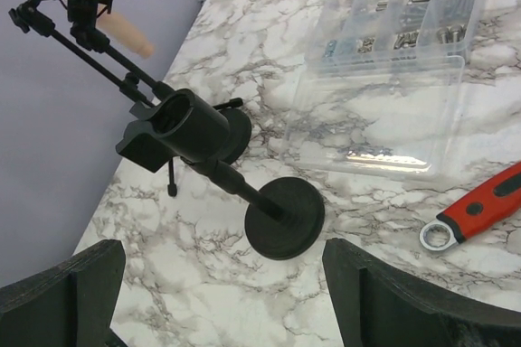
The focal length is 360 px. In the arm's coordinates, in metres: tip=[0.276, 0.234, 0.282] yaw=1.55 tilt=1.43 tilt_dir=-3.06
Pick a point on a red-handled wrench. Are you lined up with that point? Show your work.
Red-handled wrench: at (499, 197)
Where the gripper would land if lowered straight down: (390, 335)
Gap right in the picture ≈ 0.123 m
Gap up in the picture ≈ 0.103 m
Picture right, in the arm's axes = (cos(yaw), sin(yaw)) = (cos(1.55), sin(1.55)) = (0.021, 1.000)
Picture up, in the arm's axes = (-sin(yaw), cos(yaw)) = (-1.000, 0.021)
Move = gap right × picture right + gap up × picture up = 0.123 × (0.021, 1.000) + 0.103 × (-1.000, 0.021) = (-0.100, 0.125) m
Target = tip + move = (0.276, 0.234) + (-0.100, 0.125) = (0.176, 0.359) m
Distance to move = √((-0.100)² + 0.125²) = 0.160 m
Lined up (within 0.02 m)? 0.160 ≥ 0.02, so no
